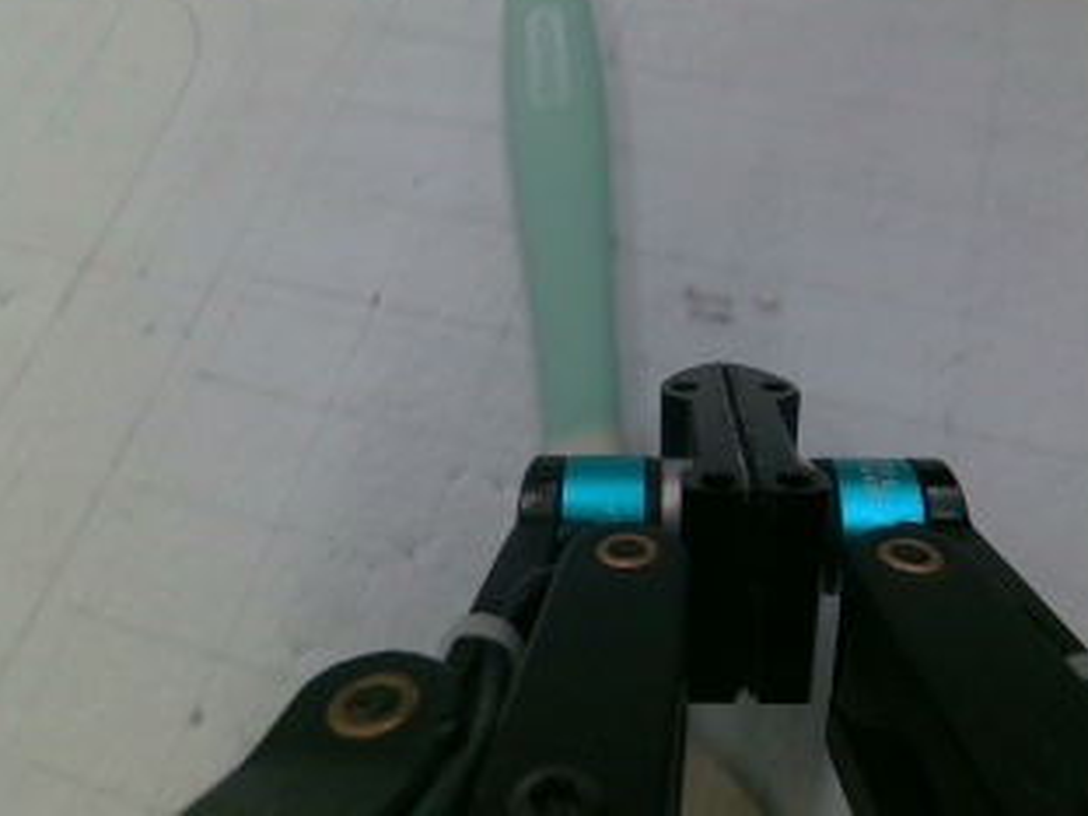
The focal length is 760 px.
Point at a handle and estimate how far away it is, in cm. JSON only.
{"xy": [561, 201], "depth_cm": 13.5}
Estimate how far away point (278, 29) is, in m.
0.157
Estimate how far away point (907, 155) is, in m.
0.134
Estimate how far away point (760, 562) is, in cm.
7.2
